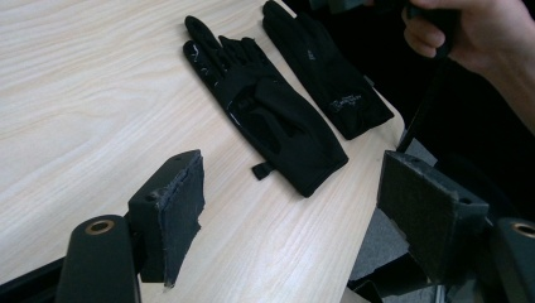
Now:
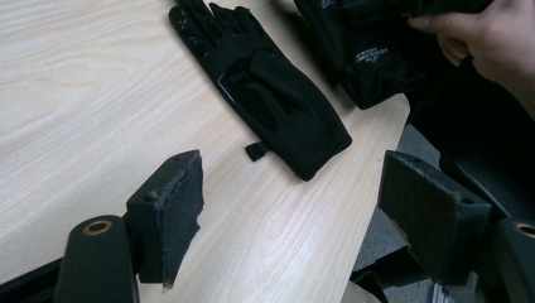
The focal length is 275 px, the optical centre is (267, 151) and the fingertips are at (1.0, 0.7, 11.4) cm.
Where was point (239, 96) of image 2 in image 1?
[245, 121]
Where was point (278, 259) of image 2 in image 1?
[281, 269]
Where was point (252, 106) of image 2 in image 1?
[258, 130]
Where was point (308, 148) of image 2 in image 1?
[308, 167]
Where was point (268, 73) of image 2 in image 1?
[271, 99]
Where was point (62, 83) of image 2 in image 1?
[94, 115]
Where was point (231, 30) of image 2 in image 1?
[238, 60]
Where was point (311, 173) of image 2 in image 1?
[310, 190]
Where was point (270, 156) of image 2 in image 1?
[274, 175]
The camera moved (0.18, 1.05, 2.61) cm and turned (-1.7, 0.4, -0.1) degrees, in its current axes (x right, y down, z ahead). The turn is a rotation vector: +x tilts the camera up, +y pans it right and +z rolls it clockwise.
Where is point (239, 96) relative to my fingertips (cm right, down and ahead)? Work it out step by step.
Same point in image 1: (245, 121)
Lens distortion: small
Corrected for the turn = (245, 121) rotated by (1.7, -0.4, 0.1) degrees = (243, 113)
Shift in y = 113 - 96 = 17 px
Pixels from centre = 113 - 151 = -38 px
Depth = (focal length · move down - pixels from centre · move ahead) / shift = (275 · 1.05 - (-38) · 2.61) / 17 = (288.75 - (-99.18)) / 17 = 387.93 / 17 = 22.8 cm
Right of the camera = (x - centre x) · depth / focal length = (239 - 267) · 22.8 / 275 = -2.3 cm
Down from the camera = (y - centre y) · depth / focal length = (96 - 151) · 22.8 / 275 = -4.6 cm
From the fingertips = (right, down, depth) - fingertips = (-2.3, -4.6, 22.8) - (1.0, 0.7, 11.4) = (-3.3, -5.3, 11.4) cm
Between the fingers? no
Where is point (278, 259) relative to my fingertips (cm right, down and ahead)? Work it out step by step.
Same point in image 1: (281, 269)
Lens distortion: small
Corrected for the turn = (281, 269) rotated by (1.7, -0.4, 0.1) degrees = (279, 259)
Shift in x = 279 - 278 = 1 px, too small to triangulate
Depth by eye ≈ 19.3 cm
Right of the camera = (x - centre x) · depth / focal length = (278 - 267) · 19.3 / 275 = 0.8 cm
Down from the camera = (y - centre y) · depth / focal length = (259 - 151) · 19.3 / 275 = 7.6 cm
From the fingertips = (right, down, depth) - fingertips = (0.8, 7.6, 19.3) - (1.0, 0.7, 11.4) = (-0.2, 6.9, 7.9) cm
Between the fingers? no
